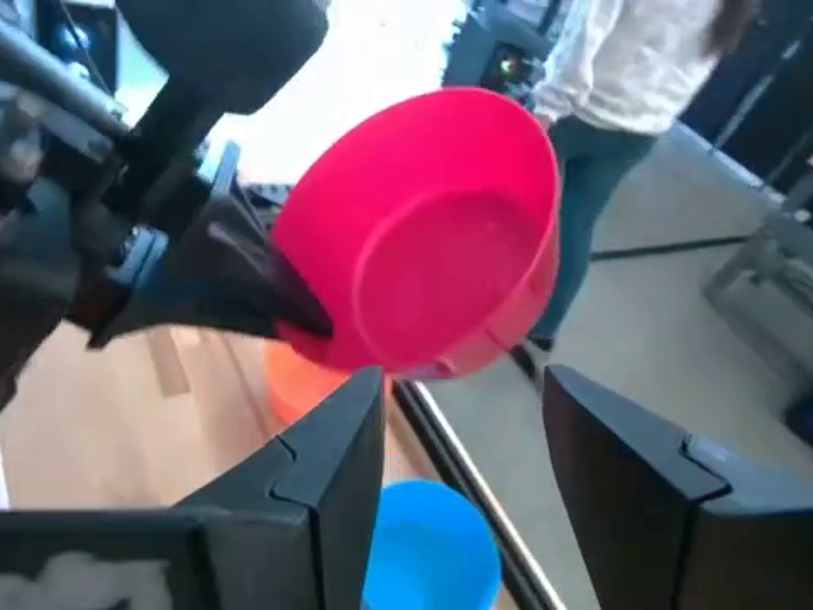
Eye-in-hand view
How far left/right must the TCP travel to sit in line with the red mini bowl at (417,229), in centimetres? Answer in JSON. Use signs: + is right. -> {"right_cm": -1.4}
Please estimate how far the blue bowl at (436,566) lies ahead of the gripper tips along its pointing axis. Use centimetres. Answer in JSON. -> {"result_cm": 24.5}
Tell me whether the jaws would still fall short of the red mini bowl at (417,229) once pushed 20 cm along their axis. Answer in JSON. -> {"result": false}
